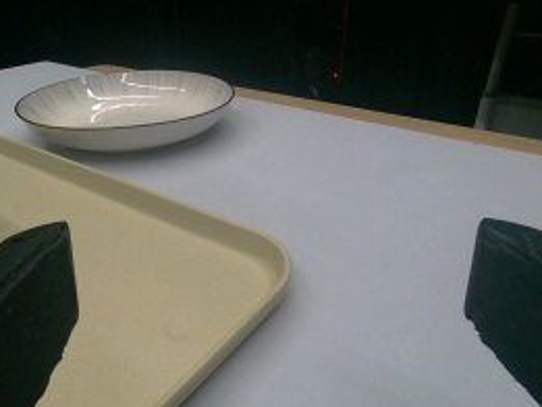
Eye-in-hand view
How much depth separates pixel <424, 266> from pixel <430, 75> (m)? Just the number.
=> 1.440
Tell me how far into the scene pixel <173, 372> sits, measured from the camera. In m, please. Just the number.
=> 0.160
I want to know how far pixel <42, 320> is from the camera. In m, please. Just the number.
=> 0.071
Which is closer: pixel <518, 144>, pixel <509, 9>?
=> pixel <518, 144>
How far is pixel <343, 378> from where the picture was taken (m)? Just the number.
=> 0.165
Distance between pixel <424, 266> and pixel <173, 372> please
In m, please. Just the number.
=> 0.132
